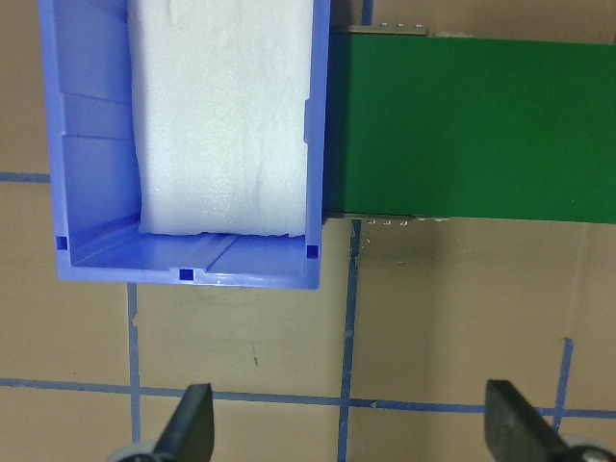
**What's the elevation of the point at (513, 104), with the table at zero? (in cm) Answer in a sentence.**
The point at (513, 104) is 7.2 cm above the table.

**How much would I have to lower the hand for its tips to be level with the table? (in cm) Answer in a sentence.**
To bring its tips level with the table, the hand must descend 31.5 cm.

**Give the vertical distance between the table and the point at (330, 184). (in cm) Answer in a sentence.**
The point at (330, 184) is 7.4 cm above the table.

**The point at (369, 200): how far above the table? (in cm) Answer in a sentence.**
Measured up from the table, the point at (369, 200) is at 7.4 cm.

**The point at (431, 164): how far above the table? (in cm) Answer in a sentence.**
The point at (431, 164) is 7.3 cm above the table.

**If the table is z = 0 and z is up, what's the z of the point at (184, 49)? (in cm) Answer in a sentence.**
Relative to the table, the height of the point at (184, 49) is 3.3 cm.

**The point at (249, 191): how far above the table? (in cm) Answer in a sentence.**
Relative to the table, the height of the point at (249, 191) is 3.5 cm.

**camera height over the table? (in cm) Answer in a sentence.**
The camera is 46.2 cm above the table.

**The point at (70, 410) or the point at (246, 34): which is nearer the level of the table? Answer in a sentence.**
The one that's lower is the point at (70, 410).

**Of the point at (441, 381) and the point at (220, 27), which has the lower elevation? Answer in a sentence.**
The one that's lower is the point at (441, 381).

